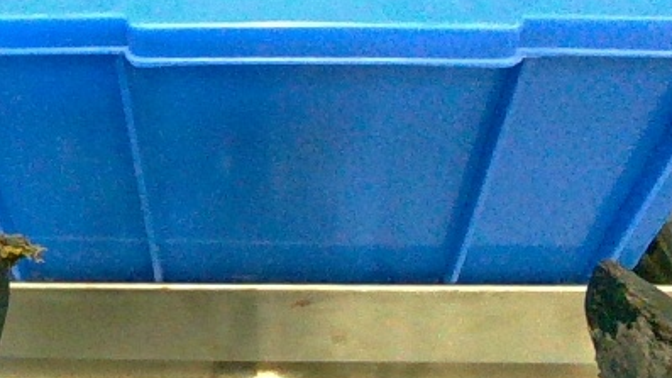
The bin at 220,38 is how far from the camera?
0.200 metres
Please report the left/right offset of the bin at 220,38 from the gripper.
0.015 metres left
